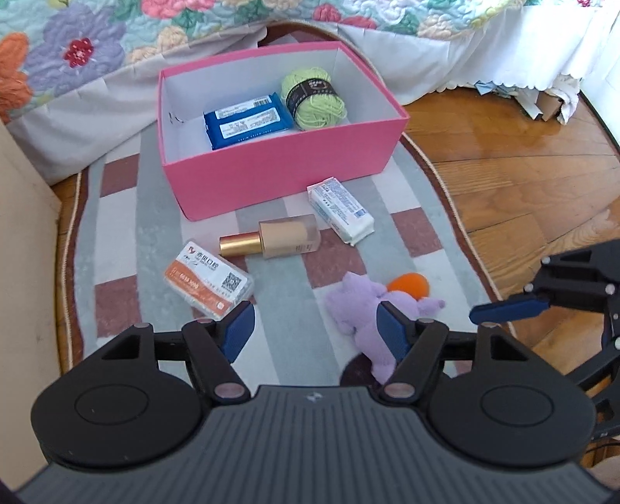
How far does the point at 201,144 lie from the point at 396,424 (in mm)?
422

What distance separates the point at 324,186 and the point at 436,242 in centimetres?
16.7

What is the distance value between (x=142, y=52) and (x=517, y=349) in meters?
0.52

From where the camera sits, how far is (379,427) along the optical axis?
0.156ft

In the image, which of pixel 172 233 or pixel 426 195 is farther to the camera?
pixel 426 195

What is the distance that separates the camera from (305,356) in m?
0.28

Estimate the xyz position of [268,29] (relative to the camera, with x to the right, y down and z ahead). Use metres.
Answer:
(-0.076, -0.360, 0.398)

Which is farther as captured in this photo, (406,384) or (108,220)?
(108,220)

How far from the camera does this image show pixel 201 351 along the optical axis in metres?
0.08

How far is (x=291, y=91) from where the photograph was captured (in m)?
0.39

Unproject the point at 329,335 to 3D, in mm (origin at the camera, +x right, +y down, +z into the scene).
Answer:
(18, 102, 293)

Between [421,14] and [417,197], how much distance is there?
0.985 feet

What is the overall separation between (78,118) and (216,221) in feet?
0.94

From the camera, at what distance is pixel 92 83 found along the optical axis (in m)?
0.28

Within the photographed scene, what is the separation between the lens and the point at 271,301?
0.30 m

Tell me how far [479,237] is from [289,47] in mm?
404

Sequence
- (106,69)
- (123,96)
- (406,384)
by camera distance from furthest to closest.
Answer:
(123,96)
(106,69)
(406,384)

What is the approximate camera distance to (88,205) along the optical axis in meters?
0.33

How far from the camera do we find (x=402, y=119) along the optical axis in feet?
1.01

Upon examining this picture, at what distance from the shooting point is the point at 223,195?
1.028 ft

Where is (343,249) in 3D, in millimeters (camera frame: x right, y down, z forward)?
(36, 12, 341)

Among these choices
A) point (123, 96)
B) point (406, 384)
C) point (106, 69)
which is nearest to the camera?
point (406, 384)

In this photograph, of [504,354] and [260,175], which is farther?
[260,175]
